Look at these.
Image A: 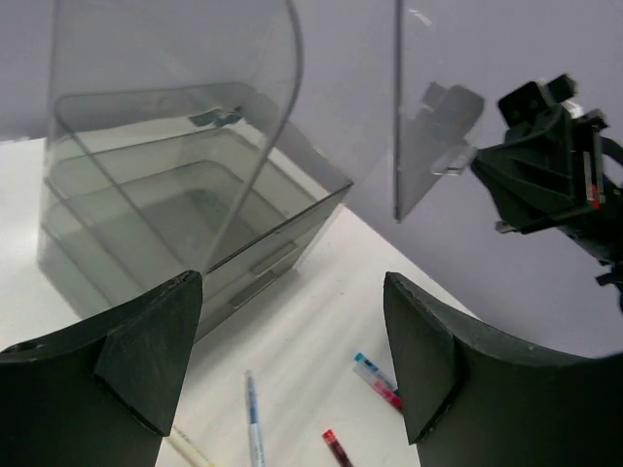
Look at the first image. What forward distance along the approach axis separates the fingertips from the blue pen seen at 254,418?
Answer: 11 mm
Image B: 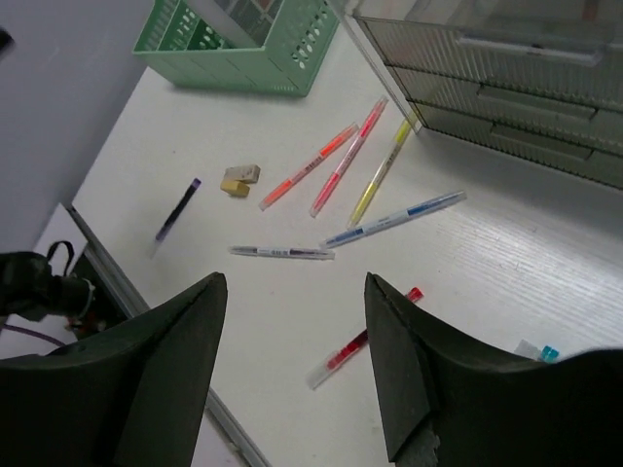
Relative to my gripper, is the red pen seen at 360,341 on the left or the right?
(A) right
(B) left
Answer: (A)
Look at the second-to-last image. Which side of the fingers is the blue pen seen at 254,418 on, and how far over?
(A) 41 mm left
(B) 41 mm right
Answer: (A)
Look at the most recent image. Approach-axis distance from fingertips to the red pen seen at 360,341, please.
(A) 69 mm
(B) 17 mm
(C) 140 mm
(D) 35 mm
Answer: (A)
